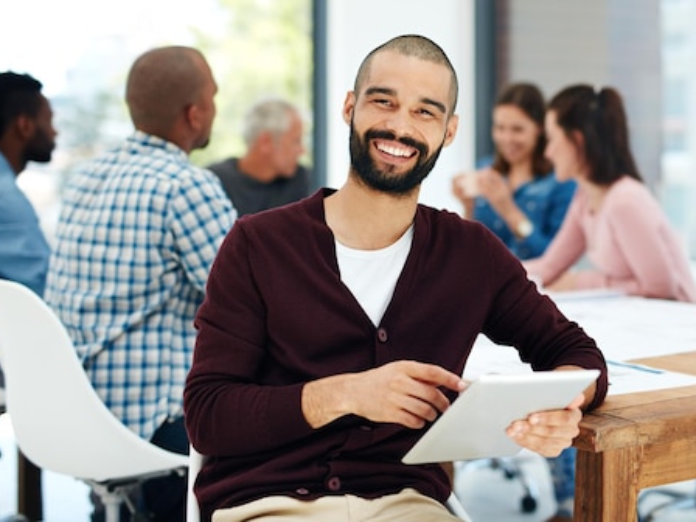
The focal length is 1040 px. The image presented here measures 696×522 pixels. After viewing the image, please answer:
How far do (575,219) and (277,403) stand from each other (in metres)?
2.04

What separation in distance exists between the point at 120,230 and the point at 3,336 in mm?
332

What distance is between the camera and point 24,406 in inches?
82.0

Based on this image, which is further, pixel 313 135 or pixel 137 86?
pixel 313 135

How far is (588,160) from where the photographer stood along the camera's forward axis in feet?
10.1

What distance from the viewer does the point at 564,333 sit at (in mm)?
1581

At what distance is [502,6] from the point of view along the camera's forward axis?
5852mm

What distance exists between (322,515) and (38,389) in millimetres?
831

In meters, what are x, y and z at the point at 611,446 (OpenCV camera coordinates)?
(0.35, 0.24, 1.35)

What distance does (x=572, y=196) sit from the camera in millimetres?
3670

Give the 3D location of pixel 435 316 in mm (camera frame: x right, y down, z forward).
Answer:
(131, 83, 1548)

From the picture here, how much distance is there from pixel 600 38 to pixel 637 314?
3184 mm

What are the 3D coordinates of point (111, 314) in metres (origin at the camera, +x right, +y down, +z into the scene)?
(-0.51, 0.12, 2.26)

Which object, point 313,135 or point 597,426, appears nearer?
point 597,426

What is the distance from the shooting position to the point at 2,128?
9.96ft

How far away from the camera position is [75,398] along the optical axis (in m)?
2.04

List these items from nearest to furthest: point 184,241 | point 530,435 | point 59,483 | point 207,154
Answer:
point 530,435 → point 184,241 → point 59,483 → point 207,154

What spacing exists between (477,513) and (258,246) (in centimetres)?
200

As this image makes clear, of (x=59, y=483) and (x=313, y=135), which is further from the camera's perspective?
(x=313, y=135)

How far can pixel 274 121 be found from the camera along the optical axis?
159 inches

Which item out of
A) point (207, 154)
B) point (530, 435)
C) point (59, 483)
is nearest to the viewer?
point (530, 435)

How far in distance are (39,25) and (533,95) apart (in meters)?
2.43

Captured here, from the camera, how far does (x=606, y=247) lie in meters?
2.97
